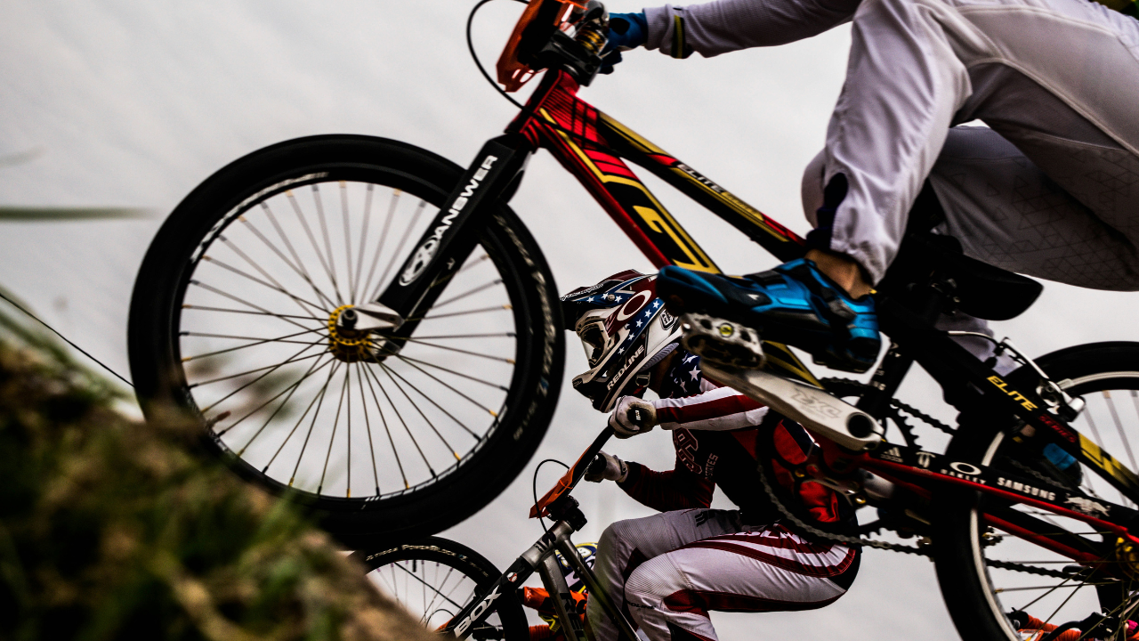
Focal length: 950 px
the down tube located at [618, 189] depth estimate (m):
1.156
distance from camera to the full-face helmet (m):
1.823
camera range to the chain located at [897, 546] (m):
1.240
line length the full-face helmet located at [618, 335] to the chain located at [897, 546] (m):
0.722
